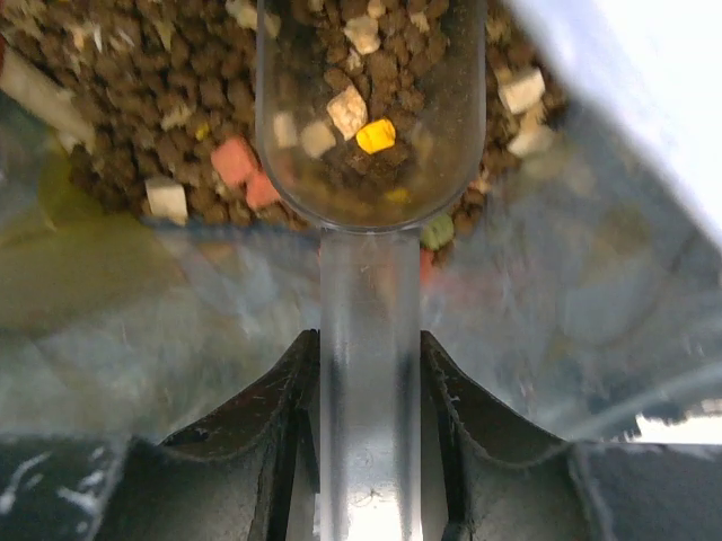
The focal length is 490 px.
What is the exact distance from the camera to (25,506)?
0.032 metres

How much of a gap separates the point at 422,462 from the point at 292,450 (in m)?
0.043

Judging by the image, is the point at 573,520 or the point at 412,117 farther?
the point at 412,117

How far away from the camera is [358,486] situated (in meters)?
0.107

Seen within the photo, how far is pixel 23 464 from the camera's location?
0.034 metres

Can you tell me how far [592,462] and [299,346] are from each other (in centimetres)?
9.9

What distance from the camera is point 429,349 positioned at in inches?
4.85

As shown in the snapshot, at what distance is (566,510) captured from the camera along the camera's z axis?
0.122ft

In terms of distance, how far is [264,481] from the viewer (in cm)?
6.4

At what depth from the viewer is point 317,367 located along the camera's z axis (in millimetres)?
117

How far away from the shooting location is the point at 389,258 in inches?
4.62

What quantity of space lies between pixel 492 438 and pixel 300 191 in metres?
0.073

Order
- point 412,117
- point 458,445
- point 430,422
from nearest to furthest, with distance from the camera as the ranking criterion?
1. point 458,445
2. point 430,422
3. point 412,117

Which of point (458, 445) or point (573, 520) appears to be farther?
point (458, 445)

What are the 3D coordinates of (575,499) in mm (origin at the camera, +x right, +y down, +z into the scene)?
(16, 17, 36)

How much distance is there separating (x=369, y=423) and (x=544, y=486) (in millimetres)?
71

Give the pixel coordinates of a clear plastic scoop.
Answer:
(370, 113)

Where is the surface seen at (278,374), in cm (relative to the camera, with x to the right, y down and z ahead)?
(-1.8, 2.3, 10.7)
